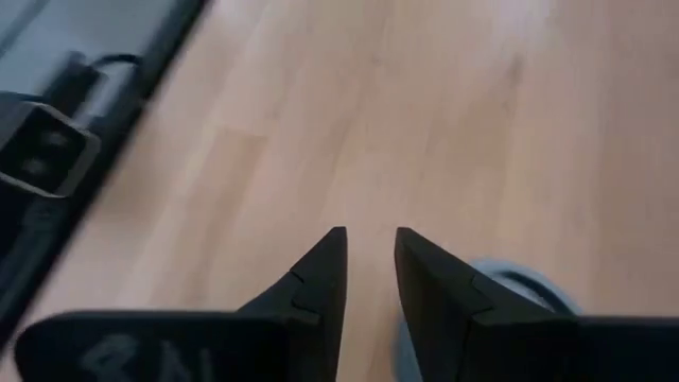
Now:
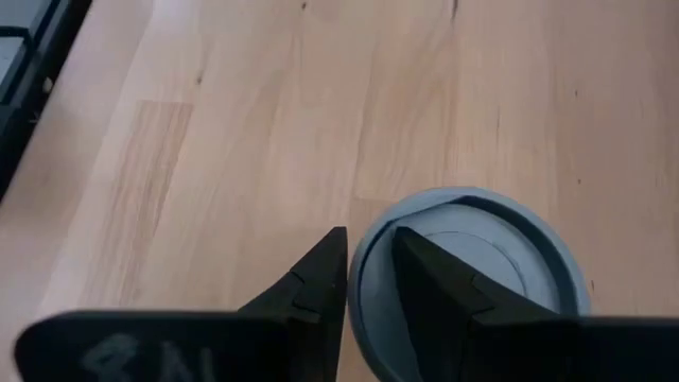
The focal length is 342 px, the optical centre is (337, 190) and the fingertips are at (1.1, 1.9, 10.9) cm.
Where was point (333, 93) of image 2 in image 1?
[393, 143]
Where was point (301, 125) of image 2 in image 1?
[361, 167]
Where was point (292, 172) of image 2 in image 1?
[348, 208]
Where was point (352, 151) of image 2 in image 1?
[405, 195]
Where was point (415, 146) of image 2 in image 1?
[463, 200]
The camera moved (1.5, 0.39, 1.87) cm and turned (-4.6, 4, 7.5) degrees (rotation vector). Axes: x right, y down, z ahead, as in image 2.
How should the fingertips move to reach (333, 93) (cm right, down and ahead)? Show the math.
Match in image 1: (393, 143)
Lens distortion: small
Without the rotation = (393, 143) rotated by (4.6, -4, -7.5) degrees = (361, 110)
Shift in x = 361 - 333 = 28 px
Pixels from centre = 361 - 337 = 24 px
Depth = (focal length × move right - pixels from centre × move ahead) / shift = (342 × 1.5 - 24 × 1.87) / 28 = (513 - 44.88) / 28 = 468.12 / 28 = 16.7 cm
Right of the camera = (x - centre x) × depth / focal length = (333 - 337) × 16.7 / 342 = -0.2 cm
Down from the camera = (y - centre y) × depth / focal length = (93 - 190) × 16.7 / 342 = -4.7 cm
Offset = (right, down, depth) - fingertips = (-0.2, -4.7, 16.7) - (1.1, 1.9, 10.9) = (-1.3, -6.6, 5.8) cm
Between the fingers? no
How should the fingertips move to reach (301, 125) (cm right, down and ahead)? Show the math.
Match in image 1: (361, 167)
Lens distortion: small
Without the rotation = (361, 167) rotated by (4.6, -4, -7.5) degrees = (332, 138)
Shift in x = 332 - 301 = 31 px
Pixels from centre = 332 - 337 = -5 px
Depth = (focal length × move right - pixels from centre × move ahead) / shift = (342 × 1.5 - (-5) × 1.87) / 31 = (513 - (-9.35)) / 31 = 522.35 / 31 = 16.9 cm
Right of the camera = (x - centre x) × depth / focal length = (301 - 337) × 16.9 / 342 = -1.8 cm
Down from the camera = (y - centre y) × depth / focal length = (125 - 190) × 16.9 / 342 = -3.2 cm
Offset = (right, down, depth) - fingertips = (-1.8, -3.2, 16.9) - (1.1, 1.9, 10.9) = (-2.9, -5.1, 6.0) cm
Between the fingers? no
